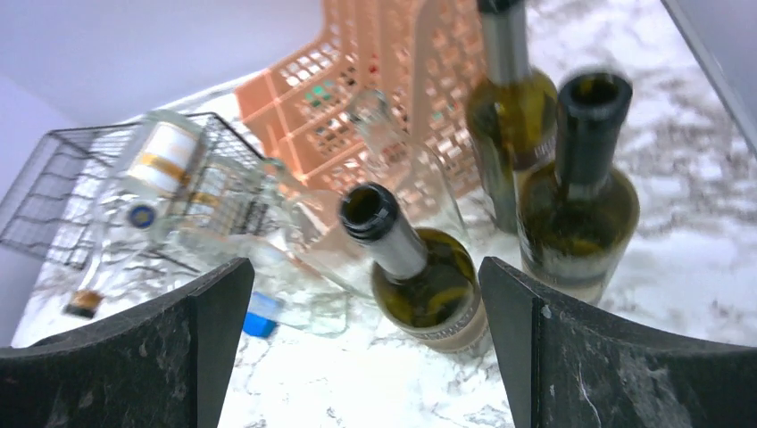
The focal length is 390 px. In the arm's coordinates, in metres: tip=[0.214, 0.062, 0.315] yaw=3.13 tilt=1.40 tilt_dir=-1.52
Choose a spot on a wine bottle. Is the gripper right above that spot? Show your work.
Wine bottle: pixel (424, 283)
Spot straight below the gripper: (442, 337)
Error right in the picture ≈ 0.000 m
Error up in the picture ≈ 0.026 m
Picture right, in the arm's axes = (cos(yaw), sin(yaw)) = (cos(3.13), sin(3.13)) = (-1.000, 0.012)
Picture up, in the arm's axes = (-sin(yaw), cos(yaw)) = (-0.012, -1.000)
Move = error right × picture right + error up × picture up = 0.000 × (-1.000, 0.012) + 0.026 × (-0.012, -1.000) = (0.000, -0.026) m
Goal = tip + move = (0.214, 0.062) + (0.000, -0.026) = (0.214, 0.036) m
Distance to move = √(0.000² + (-0.026)²) = 0.026 m
Lined up (within 0.02 m)? 0.026 ≥ 0.02, so no
